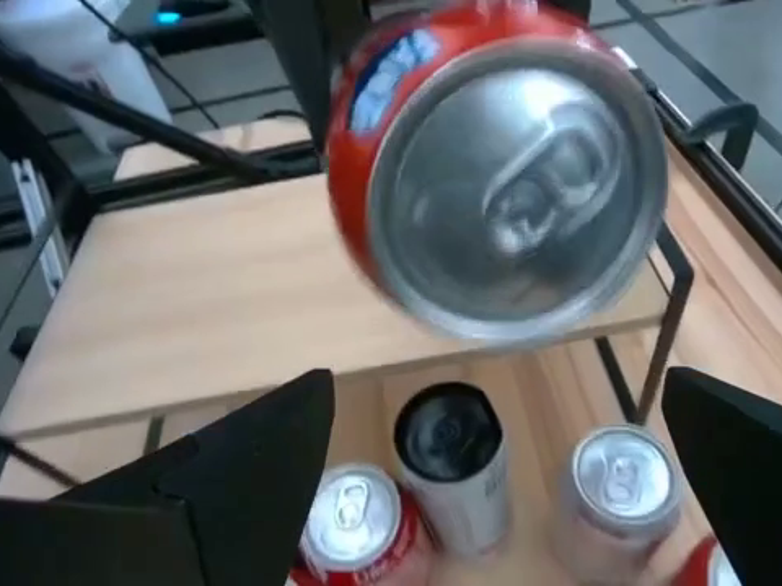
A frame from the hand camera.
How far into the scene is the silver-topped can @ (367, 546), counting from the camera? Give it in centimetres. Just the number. 26.2
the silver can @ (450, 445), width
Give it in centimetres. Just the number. 5.2
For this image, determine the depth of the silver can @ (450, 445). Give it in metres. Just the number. 0.260
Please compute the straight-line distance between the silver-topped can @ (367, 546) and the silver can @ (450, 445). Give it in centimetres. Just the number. 6.6
